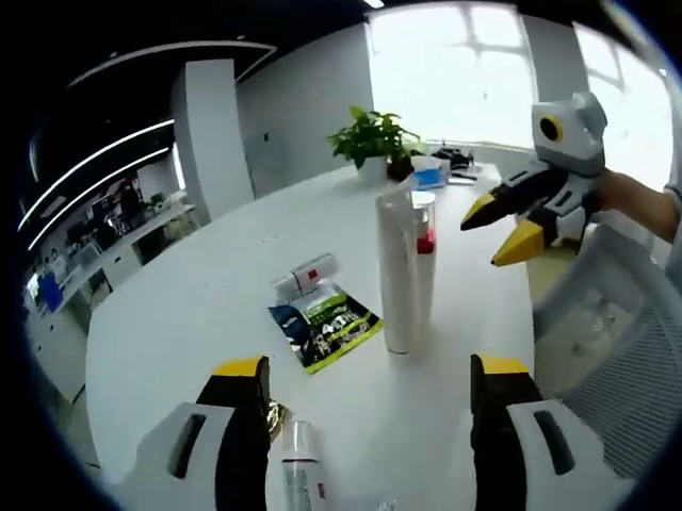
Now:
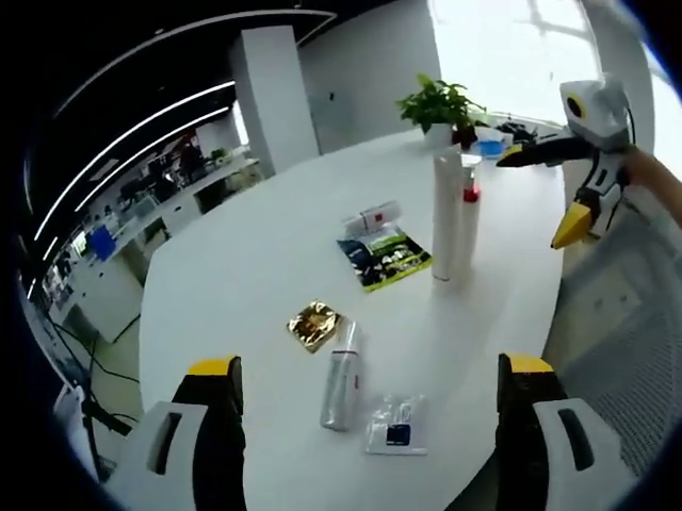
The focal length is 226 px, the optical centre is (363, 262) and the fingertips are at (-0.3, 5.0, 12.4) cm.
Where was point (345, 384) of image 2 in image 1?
[308, 497]
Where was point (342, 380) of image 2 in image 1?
[301, 493]
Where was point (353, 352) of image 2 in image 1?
[306, 460]
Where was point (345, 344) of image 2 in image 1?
[295, 450]
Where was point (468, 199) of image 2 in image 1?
[422, 250]
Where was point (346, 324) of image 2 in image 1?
[292, 422]
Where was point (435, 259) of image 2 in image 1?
[387, 326]
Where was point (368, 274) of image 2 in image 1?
[307, 349]
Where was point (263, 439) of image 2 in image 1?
out of view
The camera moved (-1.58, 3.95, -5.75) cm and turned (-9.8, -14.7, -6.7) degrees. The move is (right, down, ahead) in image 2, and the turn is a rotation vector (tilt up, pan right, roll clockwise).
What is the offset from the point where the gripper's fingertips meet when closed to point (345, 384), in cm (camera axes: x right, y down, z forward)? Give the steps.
In image 1: (308, 497)
Lens distortion: too large to triangulate
Depth by eye: about 19.0 cm
Right of the camera: about -1.7 cm
Down from the camera: about 11.5 cm
From the fingertips = (right, down, depth) - fingertips = (-1.7, 11.5, 19.0) - (-0.3, 5.0, 12.4) = (-1.4, 6.5, 6.6) cm
Would the fingertips close on that exact spot? no
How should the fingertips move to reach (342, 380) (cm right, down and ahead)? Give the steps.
In image 1: (301, 493)
Lens distortion: too large to triangulate
Depth by eye: about 19.4 cm
Right of the camera: about -2.0 cm
Down from the camera: about 11.2 cm
From the fingertips = (right, down, depth) - fingertips = (-2.0, 11.2, 19.4) - (-0.3, 5.0, 12.4) = (-1.7, 6.2, 7.0) cm
Would the fingertips close on that exact spot? no
